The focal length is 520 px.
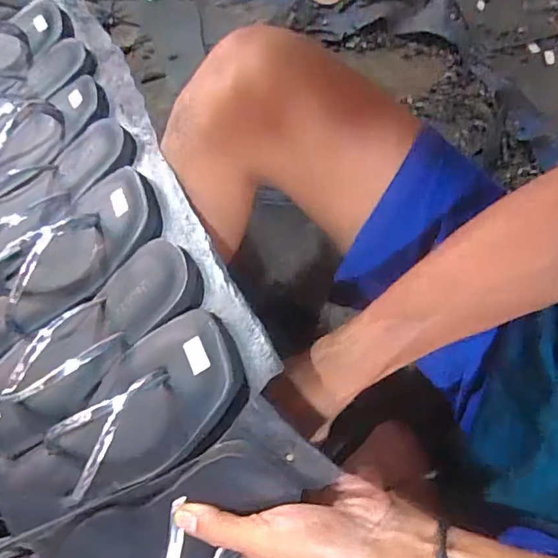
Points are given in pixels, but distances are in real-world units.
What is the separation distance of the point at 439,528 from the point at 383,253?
21.6 cm

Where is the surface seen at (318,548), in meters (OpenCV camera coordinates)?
(0.021, 0.149, 0.272)

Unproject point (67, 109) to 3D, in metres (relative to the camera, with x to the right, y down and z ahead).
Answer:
(-0.202, -0.158, 0.504)

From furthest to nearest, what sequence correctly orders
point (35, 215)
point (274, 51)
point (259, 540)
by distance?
point (35, 215), point (274, 51), point (259, 540)

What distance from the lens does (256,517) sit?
0.949 ft

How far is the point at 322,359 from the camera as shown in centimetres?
36.1

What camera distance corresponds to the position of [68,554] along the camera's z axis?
36.4 cm

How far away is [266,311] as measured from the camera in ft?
1.93

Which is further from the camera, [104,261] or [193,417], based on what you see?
[104,261]

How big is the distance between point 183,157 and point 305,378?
19.7 cm

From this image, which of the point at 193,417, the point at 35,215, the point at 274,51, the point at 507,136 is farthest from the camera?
the point at 507,136

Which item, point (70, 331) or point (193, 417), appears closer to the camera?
point (193, 417)

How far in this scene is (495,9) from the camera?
0.83m

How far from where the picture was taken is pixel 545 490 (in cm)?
33.4

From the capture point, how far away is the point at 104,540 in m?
0.35

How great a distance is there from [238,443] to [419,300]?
0.504 ft

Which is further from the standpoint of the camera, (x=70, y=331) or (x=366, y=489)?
(x=70, y=331)

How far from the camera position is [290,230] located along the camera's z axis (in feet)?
2.20

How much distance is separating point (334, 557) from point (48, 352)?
256 mm

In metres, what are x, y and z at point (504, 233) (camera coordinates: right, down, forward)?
(0.141, -0.027, 0.334)

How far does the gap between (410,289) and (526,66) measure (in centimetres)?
58.1

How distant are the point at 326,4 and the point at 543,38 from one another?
32.6 cm

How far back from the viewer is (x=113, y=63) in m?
0.54
